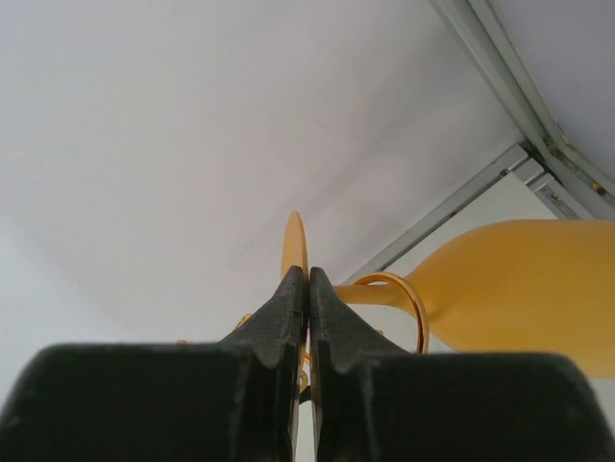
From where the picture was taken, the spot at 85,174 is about 34.9 centimetres away.
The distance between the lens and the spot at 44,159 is 32.9 centimetres.
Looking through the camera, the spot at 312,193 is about 44.5 centimetres away.
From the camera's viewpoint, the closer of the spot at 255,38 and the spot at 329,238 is the spot at 255,38.
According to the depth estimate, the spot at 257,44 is 30.7 centimetres from the camera.
